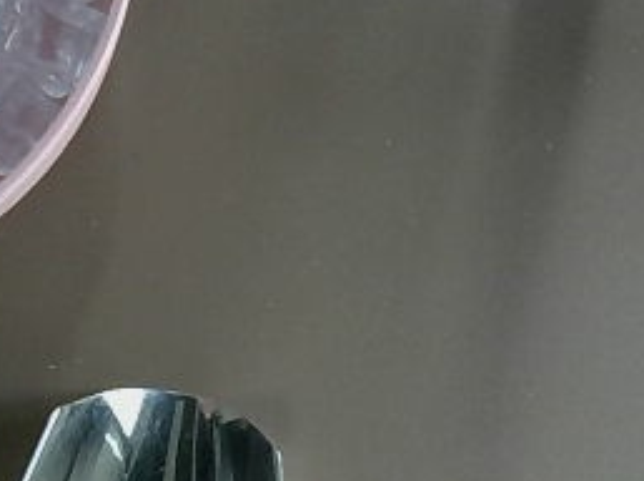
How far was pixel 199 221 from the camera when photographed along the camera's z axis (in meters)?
0.37

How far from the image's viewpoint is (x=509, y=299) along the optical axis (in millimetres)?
372

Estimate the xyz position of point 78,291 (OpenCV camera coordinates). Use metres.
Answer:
(-0.077, 0.016, 0.363)

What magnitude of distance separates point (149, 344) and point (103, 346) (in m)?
0.01

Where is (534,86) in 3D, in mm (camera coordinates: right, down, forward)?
(68, -48, 383)

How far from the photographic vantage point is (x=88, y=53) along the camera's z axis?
309 millimetres

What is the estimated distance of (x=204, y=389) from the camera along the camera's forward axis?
361mm

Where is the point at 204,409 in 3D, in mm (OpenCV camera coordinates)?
(-36, 52, 355)

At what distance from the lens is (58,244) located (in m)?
0.36

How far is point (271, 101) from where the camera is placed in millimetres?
377

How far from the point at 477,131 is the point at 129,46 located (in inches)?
4.52

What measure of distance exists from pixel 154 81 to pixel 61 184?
1.74 inches

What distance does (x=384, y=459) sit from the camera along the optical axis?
1.184 feet

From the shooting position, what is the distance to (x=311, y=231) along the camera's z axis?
1.217 feet

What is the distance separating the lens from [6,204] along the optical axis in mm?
276
